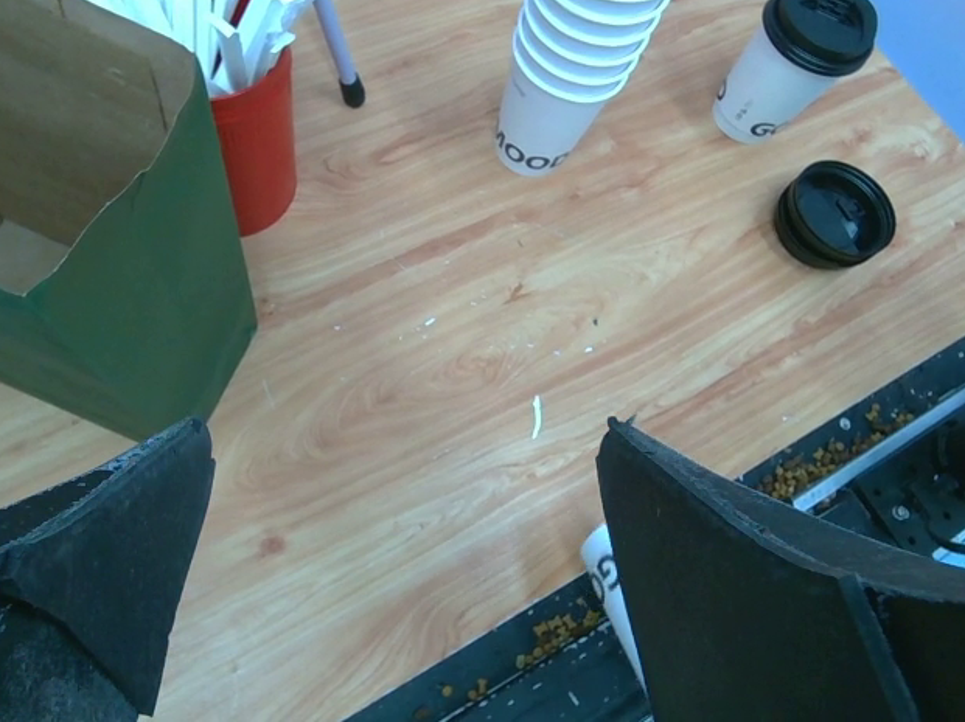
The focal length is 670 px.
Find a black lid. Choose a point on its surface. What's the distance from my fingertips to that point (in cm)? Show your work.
Where the fingertips would meet: pixel (405, 434), depth ≈ 14.9 cm
Black lid: pixel (836, 208), depth ≈ 57.1 cm
Ahead = object depth - fingertip depth = 57.1 - 14.9 = 42.2 cm
Right of the fingertips ≈ 36.7 cm
Down from the fingertips ≈ -14.4 cm
Distance = √(ahead² + right² + down²) = √(42.2² + 36.7² + (-14.4)²) = 57.8 cm
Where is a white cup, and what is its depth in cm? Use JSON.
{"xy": [547, 115], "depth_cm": 49.5}
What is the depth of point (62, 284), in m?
0.216
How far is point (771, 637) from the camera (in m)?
0.080
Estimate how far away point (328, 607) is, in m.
0.433
